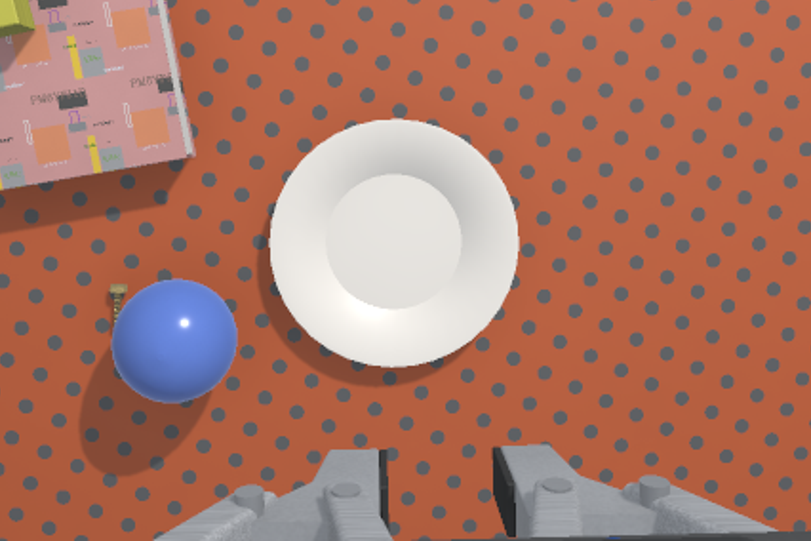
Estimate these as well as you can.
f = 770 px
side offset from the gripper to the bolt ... 163 mm left
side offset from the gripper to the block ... 203 mm left
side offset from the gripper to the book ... 171 mm left
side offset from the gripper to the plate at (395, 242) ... 2 mm left
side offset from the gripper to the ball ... 115 mm left
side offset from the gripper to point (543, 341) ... 88 mm right
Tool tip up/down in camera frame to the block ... up
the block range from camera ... 390 mm
